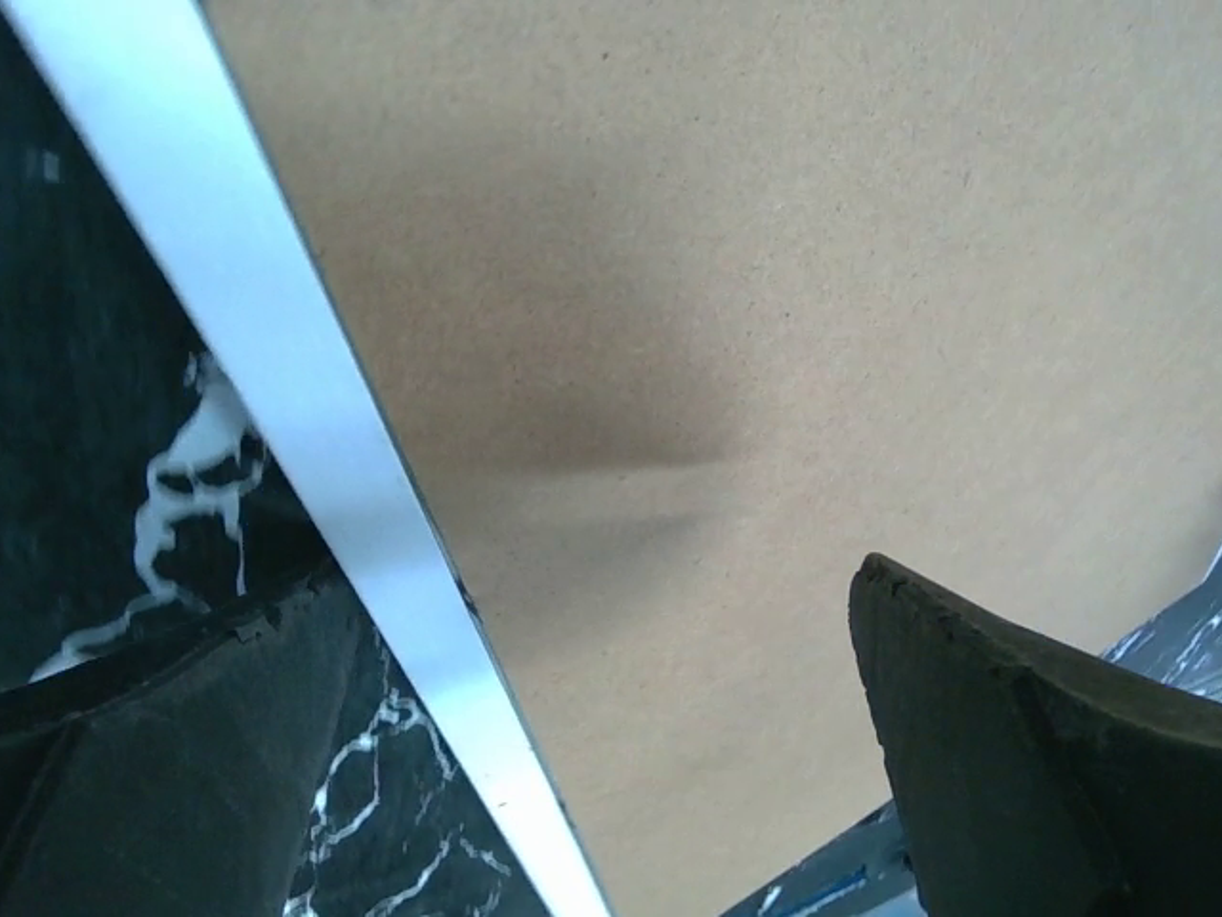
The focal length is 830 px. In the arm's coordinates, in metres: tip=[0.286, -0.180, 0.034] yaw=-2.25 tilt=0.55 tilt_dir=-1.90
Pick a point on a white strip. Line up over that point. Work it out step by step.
White strip: at (126, 58)
Going straight down, the gripper lands at: (577, 532)
Offset right in the image ≈ -0.048 m
Offset up in the image ≈ 0.088 m
Image right, in the arm's axes = (cos(yaw), sin(yaw)) = (cos(-2.25), sin(-2.25)) = (-0.628, -0.778)
Image up, in the arm's axes = (-sin(yaw), cos(yaw)) = (0.778, -0.628)
Move = offset right × image right + offset up × image up = -0.048 × (-0.628, -0.778) + 0.088 × (0.778, -0.628) = (0.099, -0.018) m
Target = tip + move = (0.286, -0.180) + (0.099, -0.018) = (0.385, -0.198) m
Length of the move = √(0.099² + (-0.018)²) = 0.101 m
Lined up before the move (within 0.02 m)? 0.101 ≥ 0.02, so no
